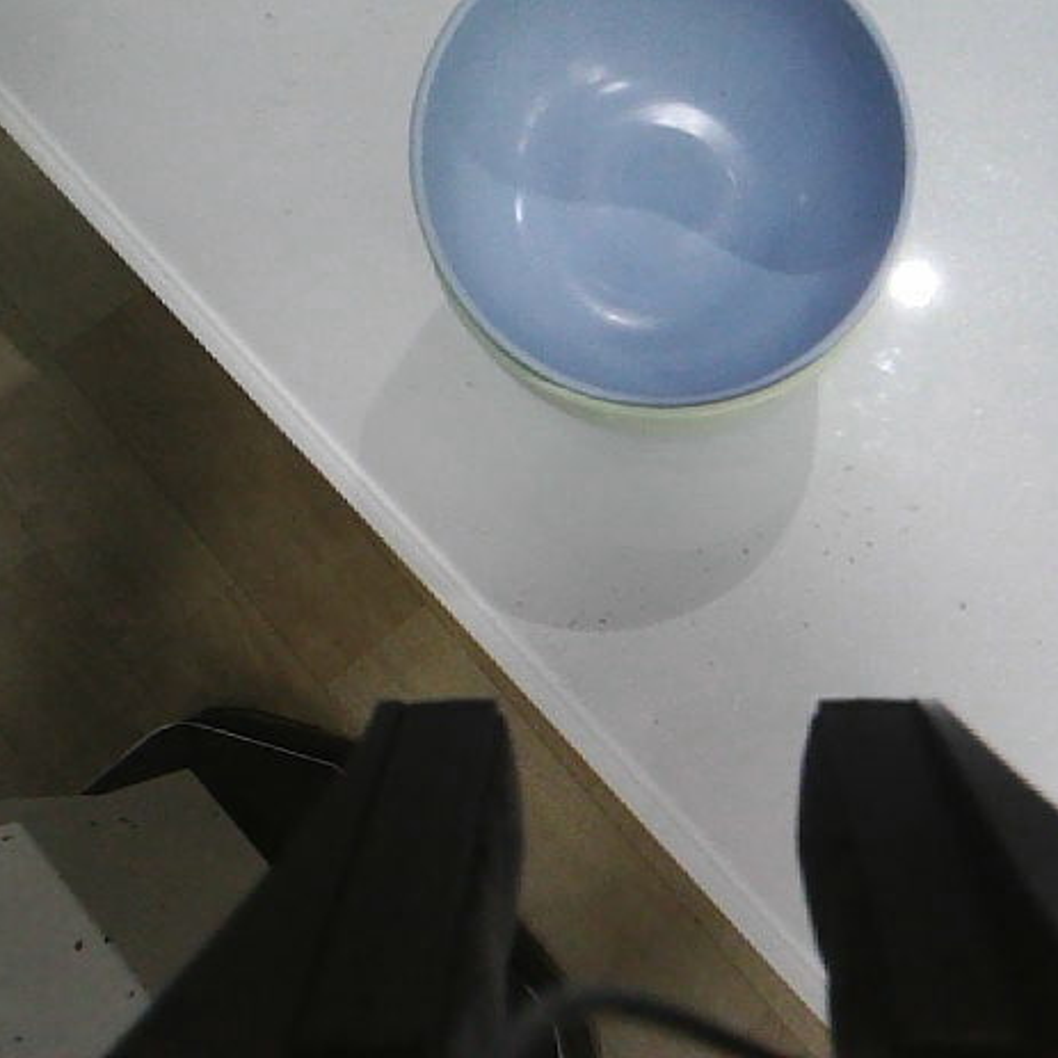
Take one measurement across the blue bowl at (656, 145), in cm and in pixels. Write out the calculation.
Physical size ≈ 13.3 cm
Opposite edges: (414, 183), (903, 183)
Size in the image = 903 − 414 = 489 px
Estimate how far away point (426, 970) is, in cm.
7.6
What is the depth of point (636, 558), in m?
0.34
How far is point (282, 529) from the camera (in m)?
1.10
